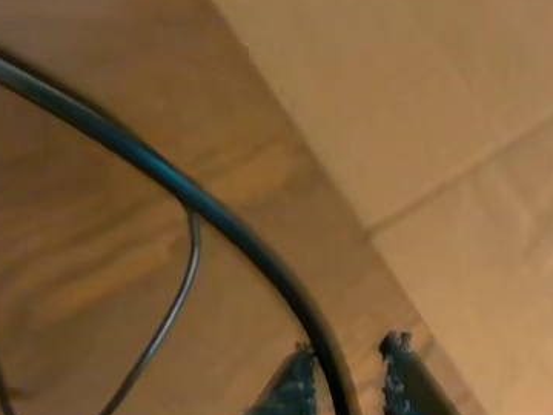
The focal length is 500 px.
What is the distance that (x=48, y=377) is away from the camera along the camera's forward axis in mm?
319

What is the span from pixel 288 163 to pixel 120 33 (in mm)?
188

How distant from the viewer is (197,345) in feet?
1.205

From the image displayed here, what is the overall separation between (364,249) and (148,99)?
0.240 metres

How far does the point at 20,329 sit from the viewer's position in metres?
0.325

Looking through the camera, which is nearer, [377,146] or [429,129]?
[429,129]

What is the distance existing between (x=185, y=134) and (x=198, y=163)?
0.097ft

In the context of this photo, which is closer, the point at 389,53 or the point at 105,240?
the point at 105,240

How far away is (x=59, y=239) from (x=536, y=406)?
438mm

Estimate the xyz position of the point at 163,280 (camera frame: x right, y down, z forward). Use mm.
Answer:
(-81, 54, 379)

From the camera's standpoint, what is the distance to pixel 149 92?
452 millimetres

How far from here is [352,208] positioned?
1.642ft

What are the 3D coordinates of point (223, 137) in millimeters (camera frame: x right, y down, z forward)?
(-46, -64, 467)

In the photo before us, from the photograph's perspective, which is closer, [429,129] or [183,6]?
[429,129]

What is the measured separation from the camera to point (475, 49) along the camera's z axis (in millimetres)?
383

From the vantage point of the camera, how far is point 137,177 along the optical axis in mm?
409

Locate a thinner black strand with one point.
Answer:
(154, 348)

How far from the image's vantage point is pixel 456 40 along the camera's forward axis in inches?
15.36
